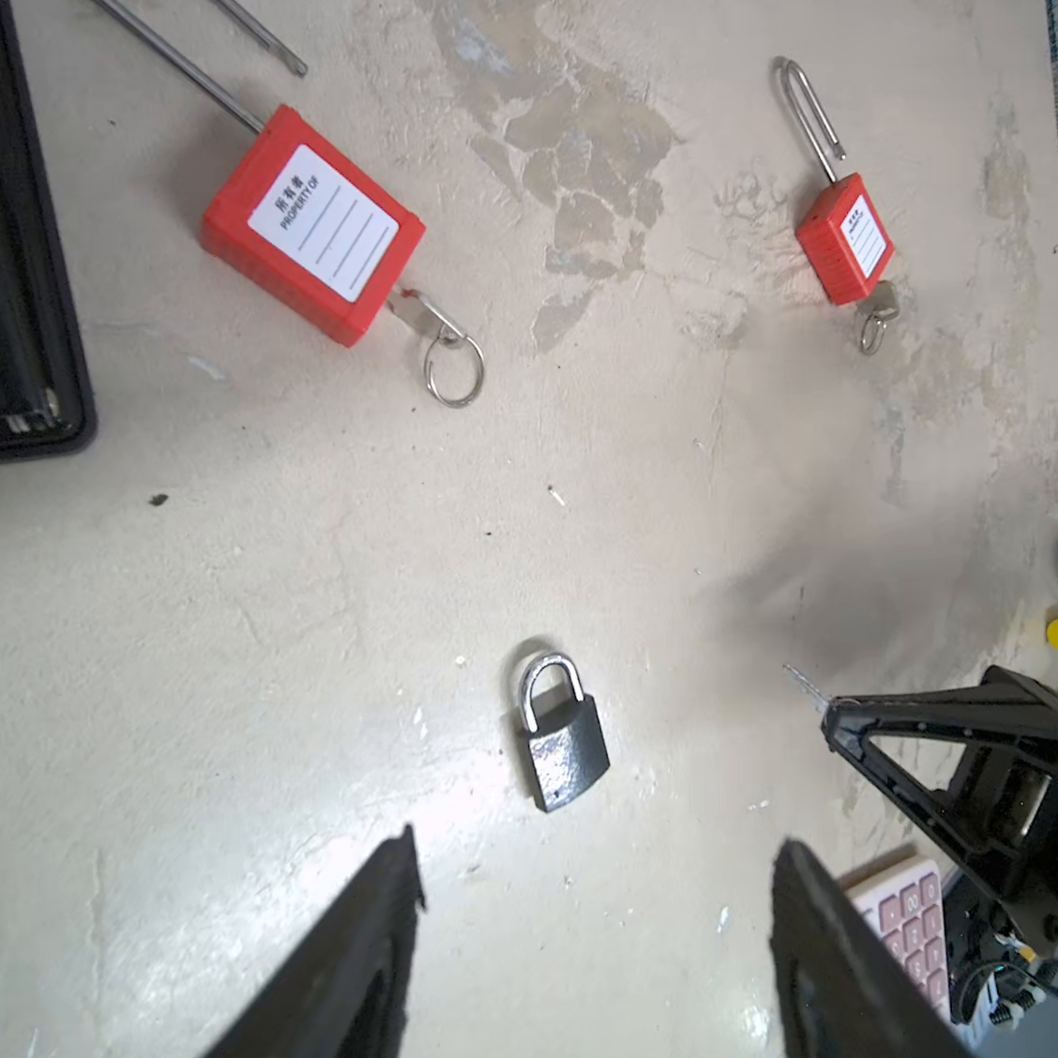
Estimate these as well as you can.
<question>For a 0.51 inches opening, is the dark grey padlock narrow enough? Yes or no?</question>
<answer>no</answer>
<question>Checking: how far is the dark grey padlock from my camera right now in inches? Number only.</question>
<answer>9.1</answer>
